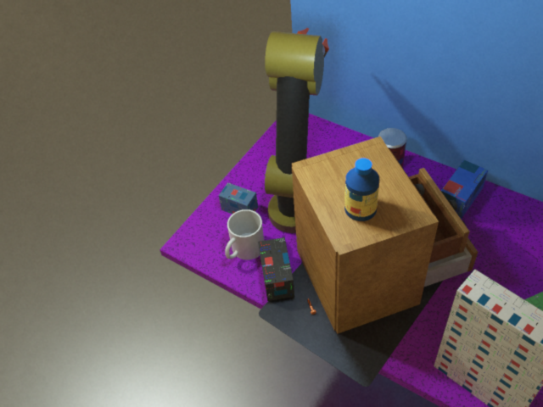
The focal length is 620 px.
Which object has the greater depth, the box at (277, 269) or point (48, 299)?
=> Point (48, 299)
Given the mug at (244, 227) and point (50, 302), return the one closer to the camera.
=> The mug at (244, 227)
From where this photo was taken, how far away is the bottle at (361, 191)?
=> Approx. 1.12 meters
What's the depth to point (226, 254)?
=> Approx. 1.48 meters
